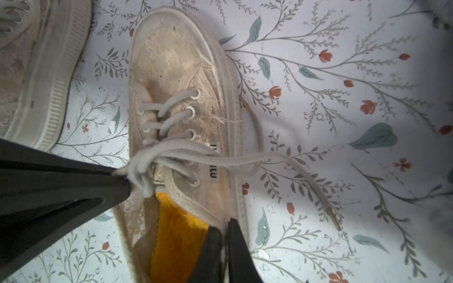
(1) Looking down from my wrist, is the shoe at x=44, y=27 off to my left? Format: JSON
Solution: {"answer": true}
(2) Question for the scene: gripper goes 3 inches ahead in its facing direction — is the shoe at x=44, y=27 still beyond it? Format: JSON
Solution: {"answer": true}
